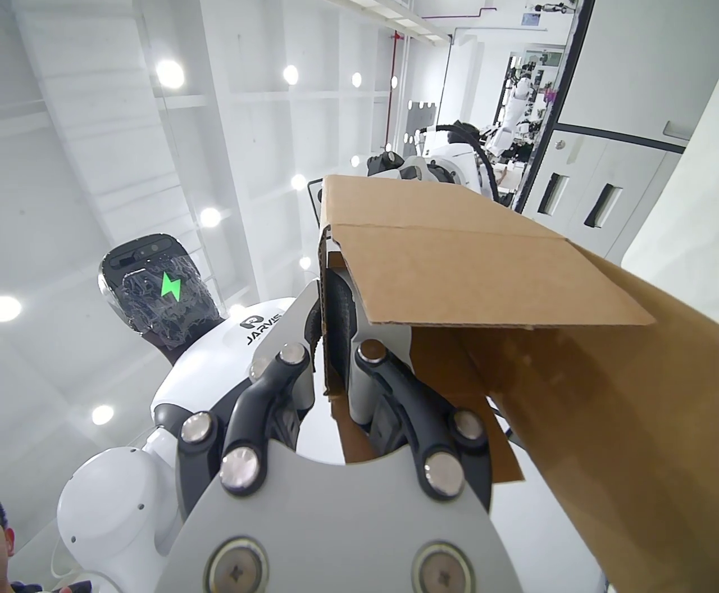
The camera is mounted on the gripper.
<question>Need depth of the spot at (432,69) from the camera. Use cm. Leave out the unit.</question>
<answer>586</answer>
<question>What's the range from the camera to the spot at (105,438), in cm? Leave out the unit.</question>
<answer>320</answer>
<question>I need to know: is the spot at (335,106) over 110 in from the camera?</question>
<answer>yes</answer>
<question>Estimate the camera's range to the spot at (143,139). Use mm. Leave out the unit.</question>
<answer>2628</answer>
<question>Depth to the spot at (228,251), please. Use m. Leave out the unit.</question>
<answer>3.91</answer>
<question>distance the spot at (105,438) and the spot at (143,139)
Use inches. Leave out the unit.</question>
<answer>140</answer>
